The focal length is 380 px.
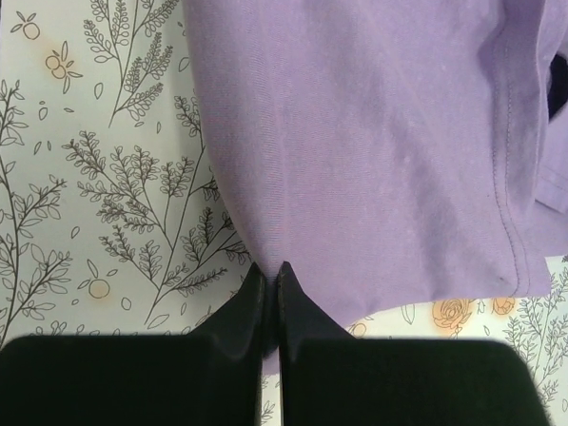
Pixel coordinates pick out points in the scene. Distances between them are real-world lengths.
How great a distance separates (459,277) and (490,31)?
127mm

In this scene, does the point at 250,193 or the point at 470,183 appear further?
the point at 470,183

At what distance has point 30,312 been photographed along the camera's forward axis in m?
0.159

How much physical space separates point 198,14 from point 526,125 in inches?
6.72

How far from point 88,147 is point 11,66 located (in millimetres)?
40

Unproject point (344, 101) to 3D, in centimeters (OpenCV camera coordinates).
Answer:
(2.7, -5.0, 17.1)

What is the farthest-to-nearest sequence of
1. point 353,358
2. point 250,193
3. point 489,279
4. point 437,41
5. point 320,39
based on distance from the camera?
point 489,279
point 437,41
point 320,39
point 250,193
point 353,358

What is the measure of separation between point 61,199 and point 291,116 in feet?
0.342

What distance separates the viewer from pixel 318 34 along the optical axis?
0.528 feet

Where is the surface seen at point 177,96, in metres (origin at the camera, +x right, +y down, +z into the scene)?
(-0.046, -0.050, 0.162)

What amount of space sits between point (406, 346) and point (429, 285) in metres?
0.189

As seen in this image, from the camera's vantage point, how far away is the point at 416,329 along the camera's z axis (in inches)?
8.66

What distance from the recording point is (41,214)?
154mm

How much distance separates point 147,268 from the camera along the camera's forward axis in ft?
0.560

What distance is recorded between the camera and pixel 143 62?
15.6 cm

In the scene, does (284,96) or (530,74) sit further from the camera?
(530,74)

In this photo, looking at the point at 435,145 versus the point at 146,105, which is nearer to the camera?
the point at 146,105

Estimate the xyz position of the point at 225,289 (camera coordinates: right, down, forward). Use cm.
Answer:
(-2.9, 3.8, 18.3)

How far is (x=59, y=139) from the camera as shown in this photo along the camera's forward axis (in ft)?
0.497

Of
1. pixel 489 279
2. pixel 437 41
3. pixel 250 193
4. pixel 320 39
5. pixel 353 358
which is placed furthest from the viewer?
pixel 489 279

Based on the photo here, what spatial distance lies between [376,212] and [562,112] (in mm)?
129

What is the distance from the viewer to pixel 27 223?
153 mm

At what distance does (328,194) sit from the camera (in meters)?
0.174
